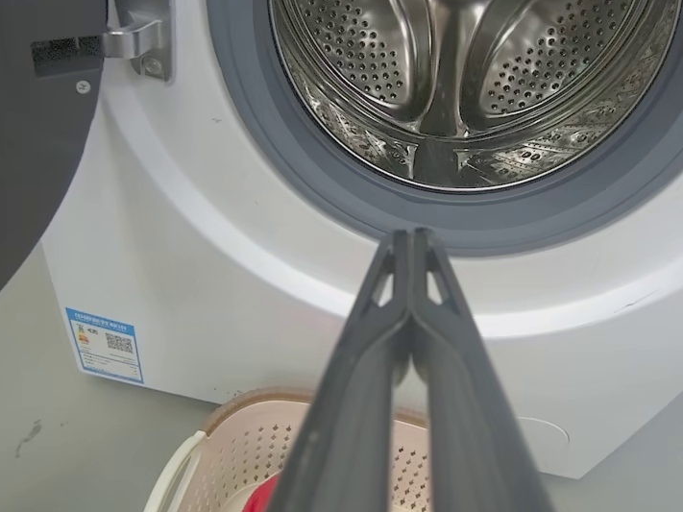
Query: Depth check: is the spot at 161,89 in front of the spot at 72,1 from the camera's point of view? Write 1 for yes and 0 for no.
Result: 0
Query: distance from camera to the spot at 548,3?
Result: Approximately 57.7 centimetres.
Query: Is distance camera to the spot at 548,447 smaller than 26 centimetres? Write 1 for yes and 0 for no.
Result: 0
Query: The spot at 169,113 — depth?
Result: I'd estimate 35.8 centimetres.
Query: Camera distance of the spot at 202,163?
Result: About 38.1 centimetres from the camera.
Query: dist the spot at 72,1 to the spot at 548,447?
Result: That's roughly 57.9 centimetres.
